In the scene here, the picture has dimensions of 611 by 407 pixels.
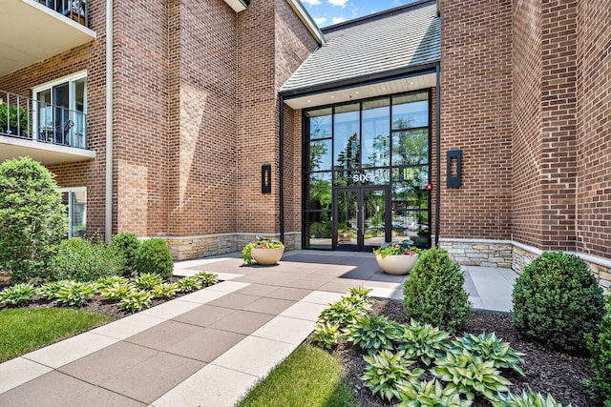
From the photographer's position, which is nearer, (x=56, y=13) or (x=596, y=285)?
(x=596, y=285)

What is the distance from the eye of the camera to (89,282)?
546 centimetres

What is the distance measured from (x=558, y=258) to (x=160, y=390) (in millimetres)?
3996

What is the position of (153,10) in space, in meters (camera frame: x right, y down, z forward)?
(-4.20, -5.32, 8.47)

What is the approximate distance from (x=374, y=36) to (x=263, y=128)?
20.4 feet

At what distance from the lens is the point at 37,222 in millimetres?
5531

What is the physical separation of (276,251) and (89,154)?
5319 millimetres

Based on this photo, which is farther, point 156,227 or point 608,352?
point 156,227

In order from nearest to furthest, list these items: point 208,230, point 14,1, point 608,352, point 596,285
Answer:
point 608,352 < point 596,285 < point 14,1 < point 208,230

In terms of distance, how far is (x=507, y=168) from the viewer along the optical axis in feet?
24.3

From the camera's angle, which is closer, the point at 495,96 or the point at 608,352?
the point at 608,352

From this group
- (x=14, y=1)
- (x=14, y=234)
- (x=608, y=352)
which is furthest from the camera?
(x=14, y=1)

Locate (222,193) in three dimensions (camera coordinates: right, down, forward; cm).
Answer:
(-278, -32, 1032)

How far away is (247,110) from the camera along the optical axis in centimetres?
1091

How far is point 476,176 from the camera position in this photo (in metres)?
7.63

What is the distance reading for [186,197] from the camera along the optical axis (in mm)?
8852

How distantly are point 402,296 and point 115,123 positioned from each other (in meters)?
7.70

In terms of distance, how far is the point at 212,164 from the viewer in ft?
32.6

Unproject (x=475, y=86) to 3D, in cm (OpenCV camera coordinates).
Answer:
(424, -292, 764)

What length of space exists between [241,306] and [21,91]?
10.4m

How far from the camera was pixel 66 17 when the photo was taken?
7281mm

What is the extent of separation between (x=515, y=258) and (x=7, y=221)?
33.2 feet

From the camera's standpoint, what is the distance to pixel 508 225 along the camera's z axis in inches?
290
